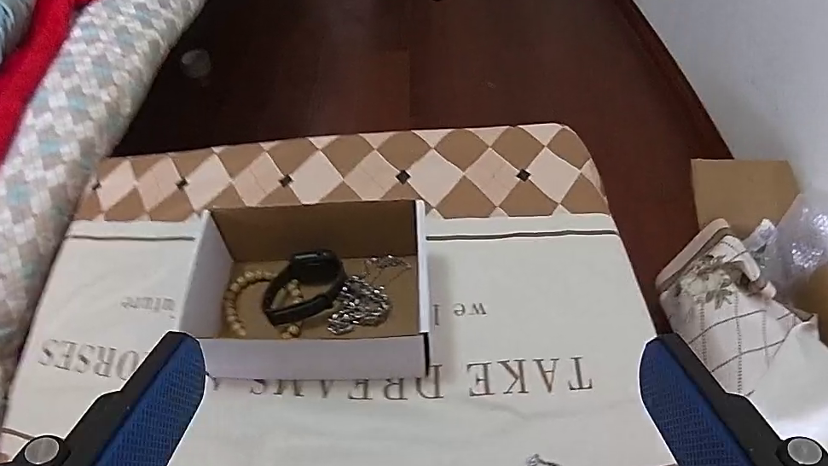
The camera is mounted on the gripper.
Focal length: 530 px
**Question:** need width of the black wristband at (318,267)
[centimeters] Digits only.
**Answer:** 7.7

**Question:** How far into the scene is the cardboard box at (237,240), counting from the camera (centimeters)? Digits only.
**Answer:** 44.2

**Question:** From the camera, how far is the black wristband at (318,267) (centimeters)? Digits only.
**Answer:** 43.4

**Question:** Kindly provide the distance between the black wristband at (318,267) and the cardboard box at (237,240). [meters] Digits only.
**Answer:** 0.078

